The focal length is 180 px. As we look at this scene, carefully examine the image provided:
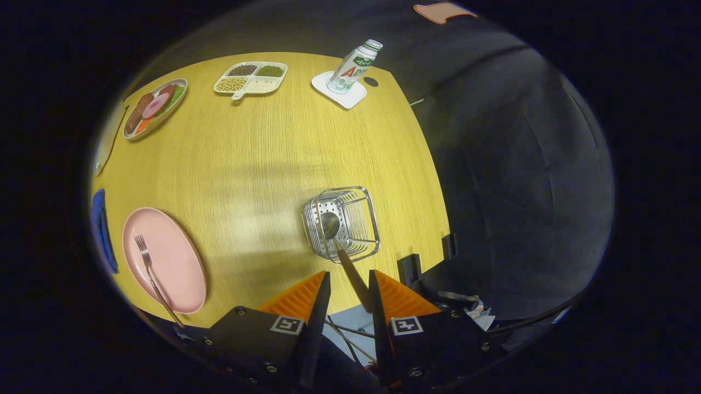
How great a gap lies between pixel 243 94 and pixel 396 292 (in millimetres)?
452

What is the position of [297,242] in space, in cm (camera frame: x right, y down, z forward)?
(-10.1, 7.7, 29.4)

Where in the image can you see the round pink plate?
[164,260]

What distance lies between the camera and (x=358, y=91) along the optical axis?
415 millimetres

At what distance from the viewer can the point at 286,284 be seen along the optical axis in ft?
0.882

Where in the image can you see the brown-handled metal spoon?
(340, 246)

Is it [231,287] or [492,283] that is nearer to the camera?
[231,287]

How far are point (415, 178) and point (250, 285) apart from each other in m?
0.478

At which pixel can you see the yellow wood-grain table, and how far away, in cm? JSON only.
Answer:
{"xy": [263, 158], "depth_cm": 28.7}

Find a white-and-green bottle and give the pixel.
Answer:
(355, 65)

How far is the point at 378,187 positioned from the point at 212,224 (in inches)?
13.65

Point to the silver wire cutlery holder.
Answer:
(342, 223)

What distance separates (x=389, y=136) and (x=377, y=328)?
479 mm

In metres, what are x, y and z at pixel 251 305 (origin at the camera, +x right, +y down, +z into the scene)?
(-0.184, 0.205, 0.227)

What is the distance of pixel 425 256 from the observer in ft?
1.464

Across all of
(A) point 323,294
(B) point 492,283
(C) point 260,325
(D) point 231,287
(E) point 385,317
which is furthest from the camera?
(B) point 492,283

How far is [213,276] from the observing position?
0.684 feet

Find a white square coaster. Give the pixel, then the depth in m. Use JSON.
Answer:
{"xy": [350, 99], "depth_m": 0.395}

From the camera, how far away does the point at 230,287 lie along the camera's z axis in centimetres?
21.9

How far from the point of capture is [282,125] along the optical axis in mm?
313

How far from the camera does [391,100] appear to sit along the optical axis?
0.492m

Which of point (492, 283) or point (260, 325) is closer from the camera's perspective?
point (260, 325)

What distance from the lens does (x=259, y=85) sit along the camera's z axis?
0.925 ft
